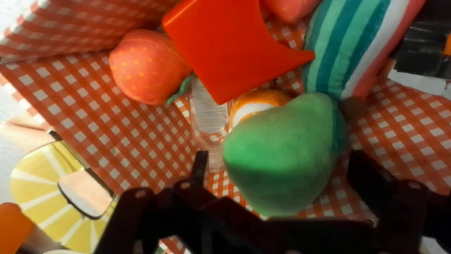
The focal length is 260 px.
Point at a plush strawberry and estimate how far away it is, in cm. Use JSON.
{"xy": [146, 67], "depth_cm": 16.2}
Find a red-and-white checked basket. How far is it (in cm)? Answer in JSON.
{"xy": [116, 141], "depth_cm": 17.4}
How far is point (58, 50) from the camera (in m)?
0.153
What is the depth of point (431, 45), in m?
0.130
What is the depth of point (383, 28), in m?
0.131
